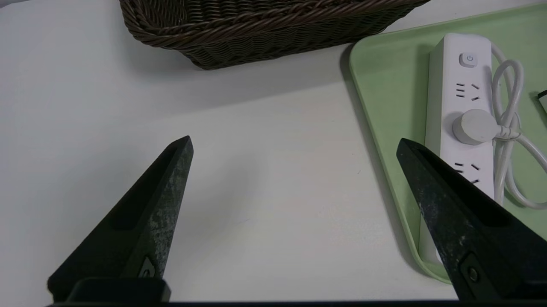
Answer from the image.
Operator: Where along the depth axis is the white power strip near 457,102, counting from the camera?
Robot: 10 inches
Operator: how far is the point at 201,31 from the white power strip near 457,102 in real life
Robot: 10 inches
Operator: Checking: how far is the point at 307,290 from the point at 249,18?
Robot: 10 inches
